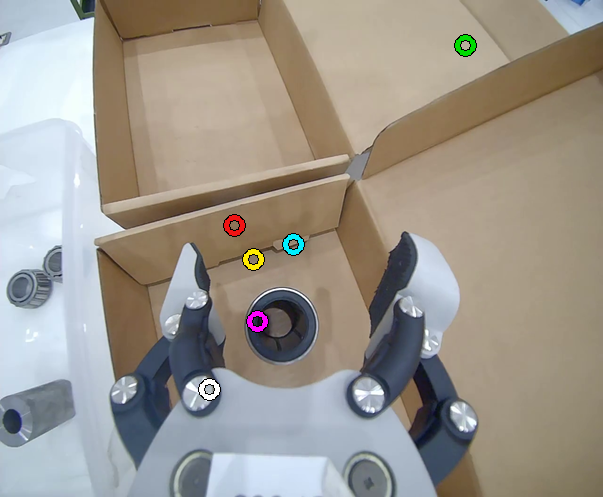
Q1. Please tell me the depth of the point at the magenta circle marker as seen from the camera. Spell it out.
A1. one hundred fifty-six millimetres

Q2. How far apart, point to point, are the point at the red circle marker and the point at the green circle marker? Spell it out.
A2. three hundred two millimetres

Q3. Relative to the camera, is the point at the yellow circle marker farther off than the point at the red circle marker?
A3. yep

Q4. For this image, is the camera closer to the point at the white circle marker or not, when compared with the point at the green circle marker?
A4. yep

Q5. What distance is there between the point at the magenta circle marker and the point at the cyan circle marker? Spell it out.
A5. ninety-two millimetres

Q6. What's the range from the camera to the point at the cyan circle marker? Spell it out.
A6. two hundred twenty-seven millimetres

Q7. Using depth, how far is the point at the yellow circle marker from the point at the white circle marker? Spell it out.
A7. one hundred seventy-five millimetres

